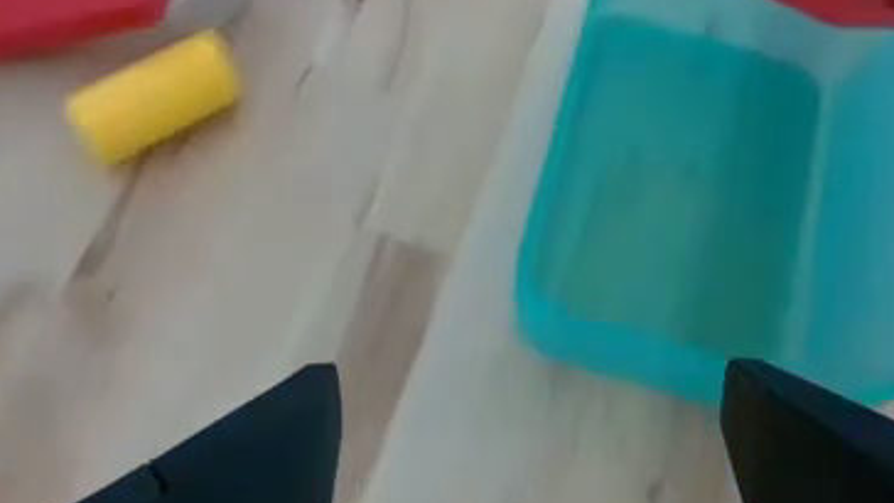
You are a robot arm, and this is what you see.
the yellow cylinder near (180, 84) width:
3 centimetres
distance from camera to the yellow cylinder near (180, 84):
30 centimetres
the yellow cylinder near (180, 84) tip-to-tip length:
6 centimetres
